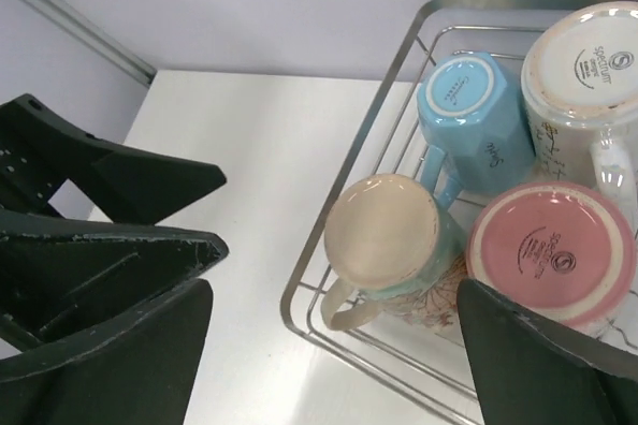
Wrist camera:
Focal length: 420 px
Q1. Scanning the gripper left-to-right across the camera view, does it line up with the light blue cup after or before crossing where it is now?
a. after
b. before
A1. a

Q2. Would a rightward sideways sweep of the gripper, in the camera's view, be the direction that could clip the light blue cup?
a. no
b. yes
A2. b

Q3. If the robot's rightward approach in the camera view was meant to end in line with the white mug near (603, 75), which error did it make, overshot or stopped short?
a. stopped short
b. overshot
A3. a

